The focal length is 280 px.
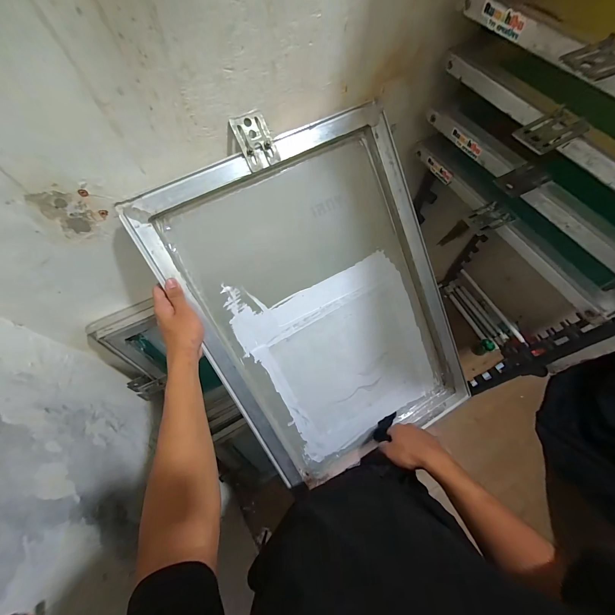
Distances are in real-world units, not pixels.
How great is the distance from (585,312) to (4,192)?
2.793ft

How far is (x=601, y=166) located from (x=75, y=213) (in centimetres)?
72.4

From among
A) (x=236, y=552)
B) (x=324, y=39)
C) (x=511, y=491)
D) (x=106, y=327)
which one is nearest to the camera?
(x=324, y=39)

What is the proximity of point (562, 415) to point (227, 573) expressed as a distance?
5.139ft

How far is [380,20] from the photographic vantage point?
0.428m

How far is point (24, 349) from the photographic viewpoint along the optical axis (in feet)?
1.722

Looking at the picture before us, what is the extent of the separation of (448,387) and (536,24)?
0.630 meters

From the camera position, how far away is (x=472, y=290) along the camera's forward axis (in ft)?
4.983

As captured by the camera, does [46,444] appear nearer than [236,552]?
Yes

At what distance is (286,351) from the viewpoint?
545 millimetres

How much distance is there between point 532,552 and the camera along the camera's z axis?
35.0 centimetres

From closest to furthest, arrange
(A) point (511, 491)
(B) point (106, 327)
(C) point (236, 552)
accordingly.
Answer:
(B) point (106, 327)
(C) point (236, 552)
(A) point (511, 491)

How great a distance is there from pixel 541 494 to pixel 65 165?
1.837 meters

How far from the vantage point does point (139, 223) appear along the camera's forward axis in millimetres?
419

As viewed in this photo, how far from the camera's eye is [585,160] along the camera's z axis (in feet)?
1.194

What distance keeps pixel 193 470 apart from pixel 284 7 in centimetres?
58.8

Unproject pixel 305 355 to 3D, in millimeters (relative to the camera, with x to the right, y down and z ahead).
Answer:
(-4, 95, 560)

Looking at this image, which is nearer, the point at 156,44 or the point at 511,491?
the point at 156,44

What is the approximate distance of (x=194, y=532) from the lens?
12.31 inches

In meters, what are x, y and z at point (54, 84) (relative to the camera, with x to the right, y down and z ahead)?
(-0.287, -0.254, 0.321)

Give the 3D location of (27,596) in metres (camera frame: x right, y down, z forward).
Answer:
(-0.340, 0.352, 0.343)

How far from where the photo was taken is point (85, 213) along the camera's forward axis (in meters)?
0.435

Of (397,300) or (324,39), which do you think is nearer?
(324,39)
